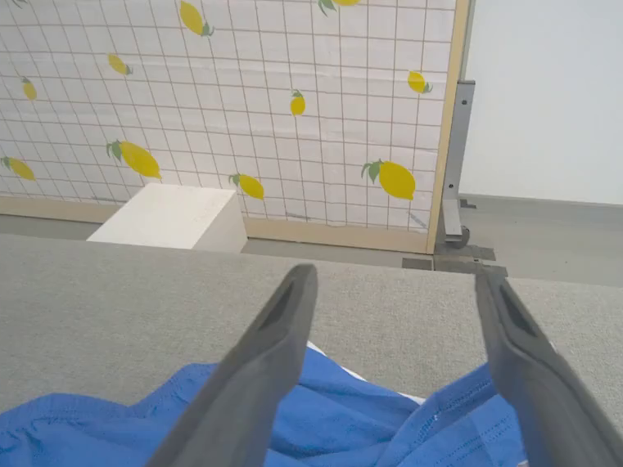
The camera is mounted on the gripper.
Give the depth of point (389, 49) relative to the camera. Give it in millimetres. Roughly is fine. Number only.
704
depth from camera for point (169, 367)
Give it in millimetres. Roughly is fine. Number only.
332
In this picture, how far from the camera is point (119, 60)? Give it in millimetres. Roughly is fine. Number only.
853
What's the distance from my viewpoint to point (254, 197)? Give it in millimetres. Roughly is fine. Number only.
975
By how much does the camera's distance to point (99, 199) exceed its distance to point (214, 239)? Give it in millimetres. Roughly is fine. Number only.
201
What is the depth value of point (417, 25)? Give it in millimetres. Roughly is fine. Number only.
670
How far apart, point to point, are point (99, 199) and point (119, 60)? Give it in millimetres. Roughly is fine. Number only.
380
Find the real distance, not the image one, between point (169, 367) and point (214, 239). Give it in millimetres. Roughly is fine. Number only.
577
